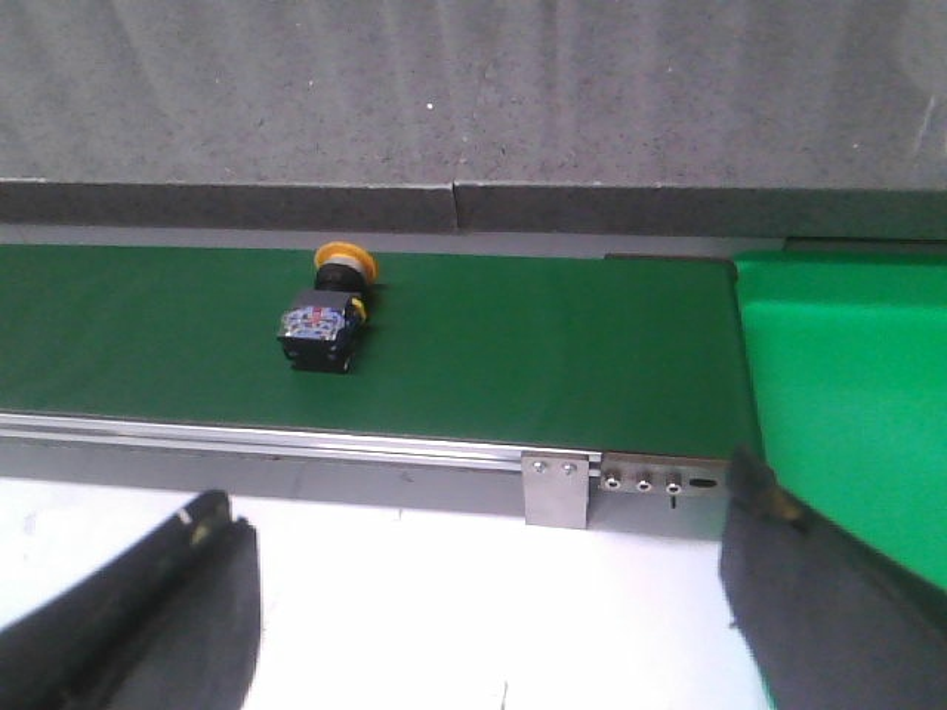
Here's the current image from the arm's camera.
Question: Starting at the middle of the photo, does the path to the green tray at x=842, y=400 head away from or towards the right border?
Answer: towards

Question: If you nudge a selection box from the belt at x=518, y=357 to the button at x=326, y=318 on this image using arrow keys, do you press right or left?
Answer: left

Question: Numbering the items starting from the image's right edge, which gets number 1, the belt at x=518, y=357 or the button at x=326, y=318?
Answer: the belt

